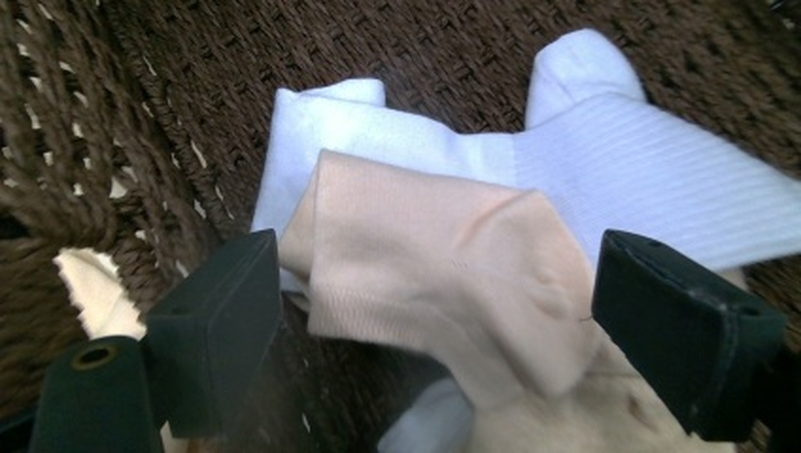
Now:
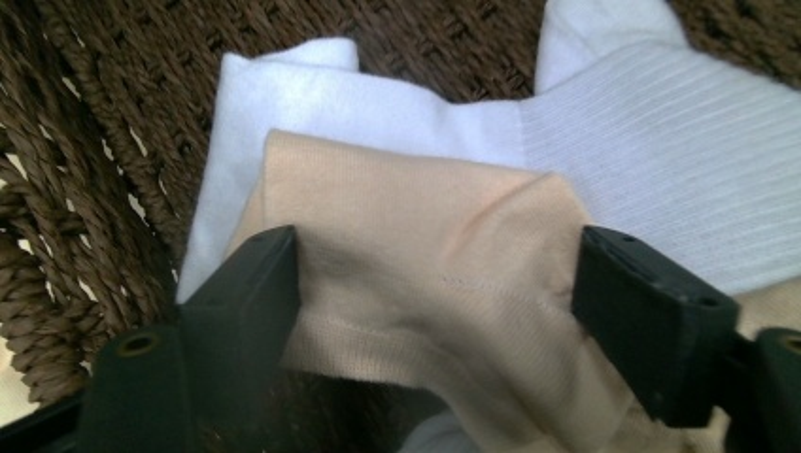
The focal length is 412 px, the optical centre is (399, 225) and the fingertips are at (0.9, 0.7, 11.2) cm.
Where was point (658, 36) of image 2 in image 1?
[619, 89]
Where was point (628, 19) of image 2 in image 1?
[598, 73]
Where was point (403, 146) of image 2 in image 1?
[421, 166]
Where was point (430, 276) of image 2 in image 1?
[442, 261]
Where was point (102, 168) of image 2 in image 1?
[179, 178]
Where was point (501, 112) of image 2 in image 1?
[498, 142]
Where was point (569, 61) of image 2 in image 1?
[552, 104]
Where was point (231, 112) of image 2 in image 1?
[284, 135]
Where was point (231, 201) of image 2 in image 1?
[284, 205]
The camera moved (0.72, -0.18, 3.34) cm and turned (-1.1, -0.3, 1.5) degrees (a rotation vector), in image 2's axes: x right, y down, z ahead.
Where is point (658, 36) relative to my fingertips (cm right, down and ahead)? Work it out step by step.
In image 1: (619, 89)
Lens distortion: small
With the camera's turn undone = (619, 89) rotated by (1.1, 0.3, -1.5) degrees = (619, 74)
Parallax in x = 619 - 658 = -39 px
Pixels from centre = 619 - 399 = 220 px
Depth = (focal length × move right - pixels from centre × move ahead) / parallax = (412 × 0.72 - 220 × 3.34) / (-39) = (296.64 - 734.8) / (-39) = -438.16 / (-39) = 11.2 cm
Right of the camera = (x - centre x) × depth / focal length = (658 - 399) × 11.2 / 412 = 7.0 cm
Down from the camera = (y - centre y) × depth / focal length = (36 - 225) × 11.2 / 412 = -5.1 cm
From the fingertips = (right, down, depth) - fingertips = (7.0, -5.1, 11.2) - (0.9, 0.7, 11.2) = (6.1, -5.8, 0.0) cm
Between the fingers? no
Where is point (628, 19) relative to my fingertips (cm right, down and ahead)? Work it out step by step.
In image 1: (598, 73)
Lens distortion: small
With the camera's turn undone = (598, 73) rotated by (1.1, 0.3, -1.5) degrees = (598, 58)
Parallax in y = 58 - 19 = 39 px
Pixels from centre = 58 - 225 = -167 px
Depth = (focal length × move down - pixels from centre × move ahead) / parallax = (412 × (-0.18) - (-167) × 3.34) / 39 = (-74.16 - (-557.78)) / 39 = 483.62 / 39 = 12.4 cm
Right of the camera = (x - centre x) × depth / focal length = (628 - 399) × 12.4 / 412 = 6.9 cm
Down from the camera = (y - centre y) × depth / focal length = (19 - 225) × 12.4 / 412 = -6.2 cm
From the fingertips = (right, down, depth) - fingertips = (6.9, -6.2, 12.4) - (0.9, 0.7, 11.2) = (6.0, -6.9, 1.2) cm
Between the fingers? no
